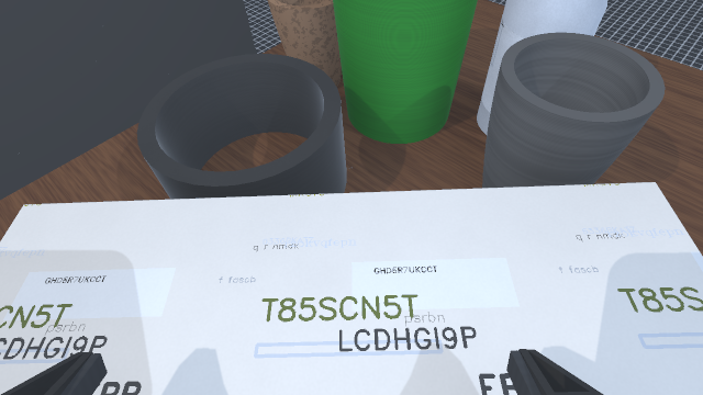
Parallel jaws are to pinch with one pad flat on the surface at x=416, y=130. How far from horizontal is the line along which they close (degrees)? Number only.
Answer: 3
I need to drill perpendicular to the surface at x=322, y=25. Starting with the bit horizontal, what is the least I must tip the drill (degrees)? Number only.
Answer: 7
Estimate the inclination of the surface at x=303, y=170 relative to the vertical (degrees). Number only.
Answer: 0
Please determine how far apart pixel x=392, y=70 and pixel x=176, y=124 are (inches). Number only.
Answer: 4
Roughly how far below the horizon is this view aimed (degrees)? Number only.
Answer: 51
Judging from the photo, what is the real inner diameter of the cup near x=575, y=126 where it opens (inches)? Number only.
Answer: 2
